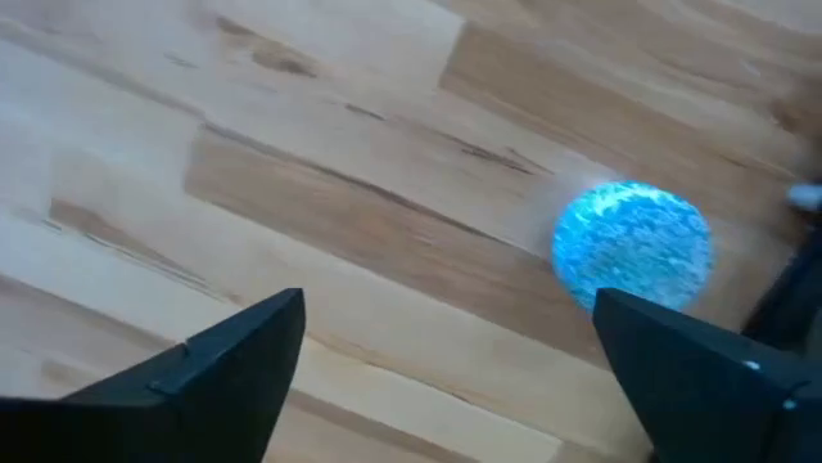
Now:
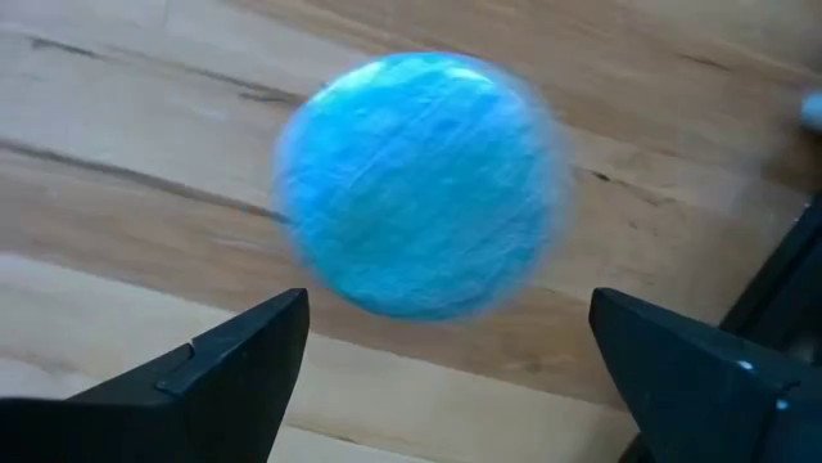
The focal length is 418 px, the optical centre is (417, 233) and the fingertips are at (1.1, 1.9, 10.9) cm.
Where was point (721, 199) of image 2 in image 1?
[746, 247]
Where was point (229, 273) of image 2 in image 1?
[416, 260]
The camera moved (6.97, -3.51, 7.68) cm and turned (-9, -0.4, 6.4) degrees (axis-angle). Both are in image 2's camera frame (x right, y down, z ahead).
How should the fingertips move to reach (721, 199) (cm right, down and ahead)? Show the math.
In image 1: (746, 247)
Lens distortion: small
With the camera's turn undone = (746, 247) rotated by (9, 0.4, -6.4) degrees = (751, 143)
Parallax in y = 143 - 199 = -56 px
Pixels from centre = 143 - 233 = -90 px
Depth = (focal length * move down - pixels from centre * move ahead) / parallax = (418 * (-3.51) - (-90) * 7.68) / (-56) = (-1467.18 - (-691.2)) / (-56) = -775.98 / (-56) = 13.9 cm
Right of the camera = (x - centre x) * depth / focal length = (721 - 417) * 13.9 / 418 = 10.1 cm
Down from the camera = (y - centre y) * depth / focal length = (199 - 233) * 13.9 / 418 = -1.1 cm
Offset = (right, down, depth) - fingertips = (10.1, -1.1, 13.9) - (1.1, 1.9, 10.9) = (9.0, -3.0, 3.0) cm
Would closing now pinch that exact spot? no
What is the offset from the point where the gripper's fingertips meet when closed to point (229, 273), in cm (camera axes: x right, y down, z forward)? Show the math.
In image 1: (416, 260)
Lens distortion: small
With the camera's turn undone = (416, 260) rotated by (9, 0.4, -6.4) degrees = (418, 194)
Parallax in x = 418 - 229 = 189 px
Pixels from centre = 418 - 417 = 1 px
Depth = (focal length * move right - pixels from centre * move ahead) / parallax = (418 * 6.97 - 1 * 7.68) / 189 = (2913.46 - 7.68) / 189 = 2905.78 / 189 = 15.4 cm
Right of the camera = (x - centre x) * depth / focal length = (229 - 417) * 15.4 / 418 = -6.9 cm
Down from the camera = (y - centre y) * depth / focal length = (273 - 233) * 15.4 / 418 = 1.5 cm
Offset = (right, down, depth) - fingertips = (-6.9, 1.5, 15.4) - (1.1, 1.9, 10.9) = (-8.0, -0.4, 4.5) cm
Would closing now pinch that exact spot? no
